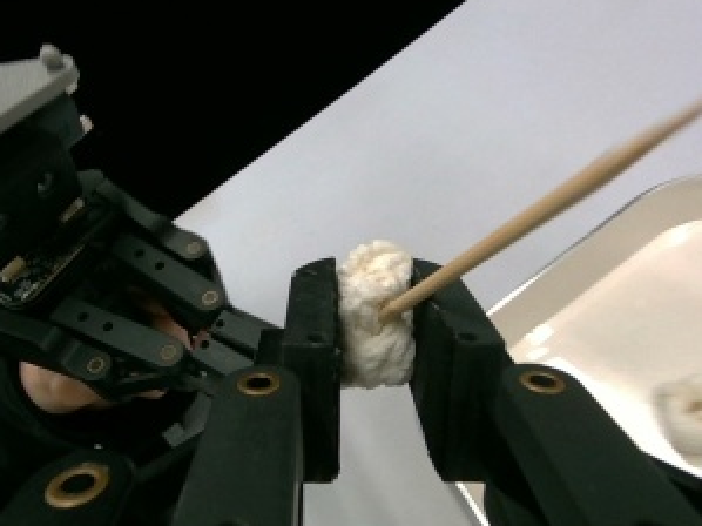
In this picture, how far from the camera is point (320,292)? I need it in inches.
3.6
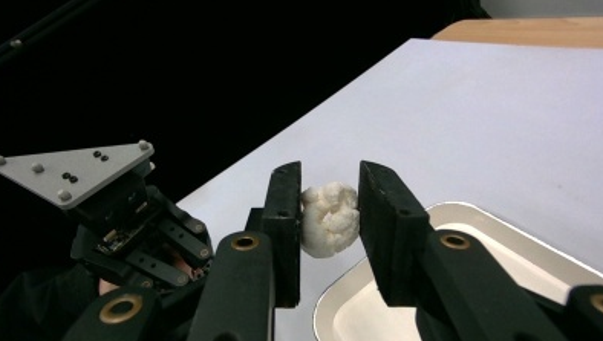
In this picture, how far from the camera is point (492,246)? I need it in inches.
9.2
